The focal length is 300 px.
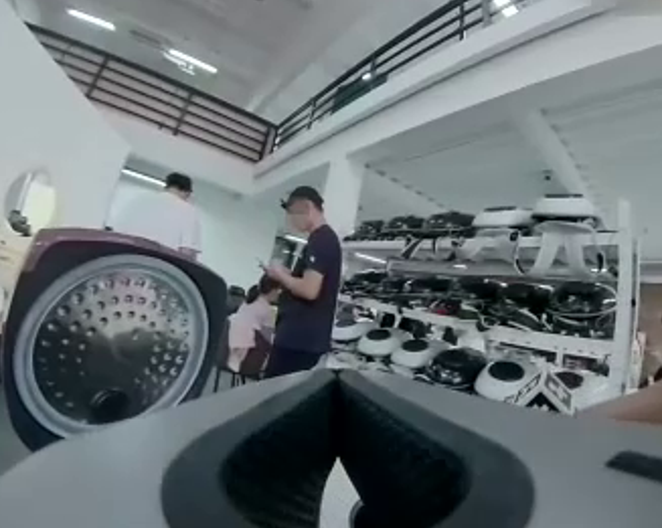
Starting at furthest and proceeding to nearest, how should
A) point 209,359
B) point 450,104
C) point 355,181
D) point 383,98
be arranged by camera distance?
point 355,181 > point 383,98 > point 450,104 > point 209,359

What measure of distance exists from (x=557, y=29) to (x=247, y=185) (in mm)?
4292

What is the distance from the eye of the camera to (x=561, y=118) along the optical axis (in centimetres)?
172.6

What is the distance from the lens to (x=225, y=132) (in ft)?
14.400

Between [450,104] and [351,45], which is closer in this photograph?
[450,104]

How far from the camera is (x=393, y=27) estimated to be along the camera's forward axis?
4.289 m

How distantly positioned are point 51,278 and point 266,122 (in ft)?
17.116

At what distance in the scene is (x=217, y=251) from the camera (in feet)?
17.793

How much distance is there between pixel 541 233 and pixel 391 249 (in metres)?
0.961

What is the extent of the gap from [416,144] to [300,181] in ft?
5.946

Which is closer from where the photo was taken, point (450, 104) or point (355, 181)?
point (450, 104)

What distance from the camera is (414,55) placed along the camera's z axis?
2.400 meters

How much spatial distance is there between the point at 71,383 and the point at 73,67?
5.261 meters

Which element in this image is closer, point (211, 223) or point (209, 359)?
point (209, 359)

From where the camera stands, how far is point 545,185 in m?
2.728

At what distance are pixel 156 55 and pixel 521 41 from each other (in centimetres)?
782.7

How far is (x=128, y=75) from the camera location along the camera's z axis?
11.352ft

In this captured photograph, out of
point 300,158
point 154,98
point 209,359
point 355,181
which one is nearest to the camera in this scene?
point 209,359

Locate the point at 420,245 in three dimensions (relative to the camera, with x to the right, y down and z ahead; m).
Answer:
(0.537, -0.104, 1.803)

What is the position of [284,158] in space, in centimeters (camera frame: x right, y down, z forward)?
(-58.7, -131.6, 364.4)

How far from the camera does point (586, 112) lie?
5.190ft

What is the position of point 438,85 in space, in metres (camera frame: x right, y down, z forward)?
(0.728, -1.172, 1.762)

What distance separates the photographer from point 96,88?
3248 millimetres
